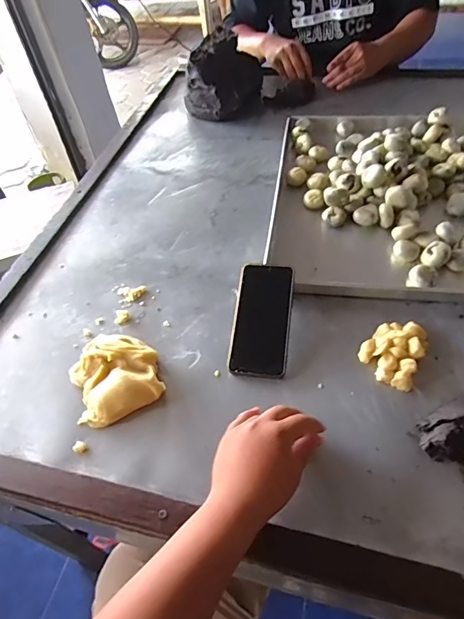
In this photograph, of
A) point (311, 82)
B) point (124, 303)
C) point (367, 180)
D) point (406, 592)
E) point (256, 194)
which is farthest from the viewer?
point (311, 82)

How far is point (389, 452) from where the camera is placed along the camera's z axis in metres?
0.486

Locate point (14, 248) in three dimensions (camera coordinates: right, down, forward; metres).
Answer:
(-0.559, -0.156, 1.102)

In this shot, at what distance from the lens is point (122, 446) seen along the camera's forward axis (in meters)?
0.519

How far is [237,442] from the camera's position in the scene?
0.436 metres

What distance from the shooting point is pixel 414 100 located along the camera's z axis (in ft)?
3.532

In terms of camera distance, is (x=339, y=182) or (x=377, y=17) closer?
(x=339, y=182)

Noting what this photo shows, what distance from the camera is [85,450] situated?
0.518m

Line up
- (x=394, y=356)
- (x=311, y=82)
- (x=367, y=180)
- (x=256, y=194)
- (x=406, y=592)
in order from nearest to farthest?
(x=406, y=592)
(x=394, y=356)
(x=367, y=180)
(x=256, y=194)
(x=311, y=82)

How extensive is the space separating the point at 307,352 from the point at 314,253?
204 millimetres

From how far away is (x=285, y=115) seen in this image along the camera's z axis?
1012 mm

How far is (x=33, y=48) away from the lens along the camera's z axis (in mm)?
1530

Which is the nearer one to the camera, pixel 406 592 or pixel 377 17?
pixel 406 592

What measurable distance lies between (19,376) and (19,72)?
1.464 m

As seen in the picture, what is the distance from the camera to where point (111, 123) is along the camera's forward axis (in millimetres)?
1894

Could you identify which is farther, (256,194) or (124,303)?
(256,194)

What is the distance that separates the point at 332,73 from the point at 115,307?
2.635 feet

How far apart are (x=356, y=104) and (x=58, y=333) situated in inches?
35.39

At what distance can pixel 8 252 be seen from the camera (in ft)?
3.578

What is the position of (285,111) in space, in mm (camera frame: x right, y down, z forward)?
(129, -474, 1026)

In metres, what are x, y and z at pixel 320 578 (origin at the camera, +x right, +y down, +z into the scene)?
(0.097, 0.294, 0.471)

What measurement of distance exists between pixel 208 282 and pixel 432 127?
21.87 inches

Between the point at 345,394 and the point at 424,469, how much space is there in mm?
118
